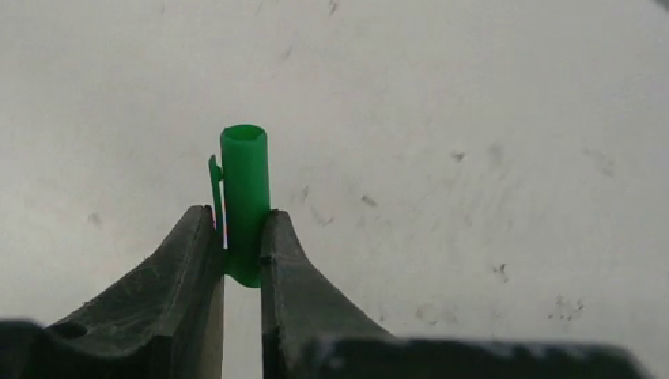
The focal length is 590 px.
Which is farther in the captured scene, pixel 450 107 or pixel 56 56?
pixel 450 107

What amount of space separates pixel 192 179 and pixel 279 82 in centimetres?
10.1

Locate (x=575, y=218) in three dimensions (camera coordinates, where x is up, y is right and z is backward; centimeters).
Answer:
(-2.3, 20.4, -53.3)

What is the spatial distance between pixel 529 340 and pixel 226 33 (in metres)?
0.33

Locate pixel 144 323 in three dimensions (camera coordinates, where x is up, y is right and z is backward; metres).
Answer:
(-0.018, -0.025, -0.076)

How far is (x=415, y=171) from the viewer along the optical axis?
0.47 m

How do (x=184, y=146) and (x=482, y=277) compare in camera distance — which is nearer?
(x=184, y=146)

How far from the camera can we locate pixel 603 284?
1.746 ft

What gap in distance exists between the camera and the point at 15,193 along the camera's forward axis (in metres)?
0.34

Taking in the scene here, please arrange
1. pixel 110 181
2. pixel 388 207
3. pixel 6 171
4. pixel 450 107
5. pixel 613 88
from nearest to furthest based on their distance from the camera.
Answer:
pixel 6 171 → pixel 110 181 → pixel 388 207 → pixel 450 107 → pixel 613 88

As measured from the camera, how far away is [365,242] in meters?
0.44

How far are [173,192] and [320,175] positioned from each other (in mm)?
109

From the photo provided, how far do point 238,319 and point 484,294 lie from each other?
0.39m

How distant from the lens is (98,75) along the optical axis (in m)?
0.37

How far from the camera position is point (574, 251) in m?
0.53

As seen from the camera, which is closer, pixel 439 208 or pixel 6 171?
pixel 6 171

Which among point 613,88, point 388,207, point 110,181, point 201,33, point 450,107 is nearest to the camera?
point 110,181

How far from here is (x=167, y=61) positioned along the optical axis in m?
0.40

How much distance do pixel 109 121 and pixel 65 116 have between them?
1.09 inches

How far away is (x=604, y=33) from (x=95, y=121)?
1.601 ft

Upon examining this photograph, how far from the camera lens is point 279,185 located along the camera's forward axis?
41.7 cm

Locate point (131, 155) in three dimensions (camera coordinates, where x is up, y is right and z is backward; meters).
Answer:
(0.022, -0.134, -0.373)

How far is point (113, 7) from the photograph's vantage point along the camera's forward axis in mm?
385
